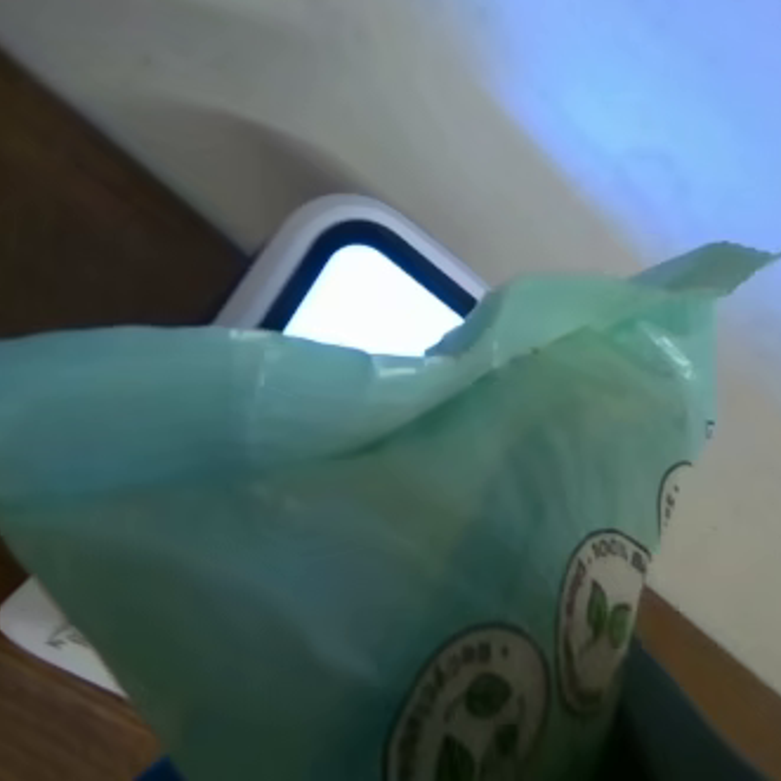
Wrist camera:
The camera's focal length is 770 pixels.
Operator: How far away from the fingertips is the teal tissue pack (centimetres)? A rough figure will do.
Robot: 4 centimetres
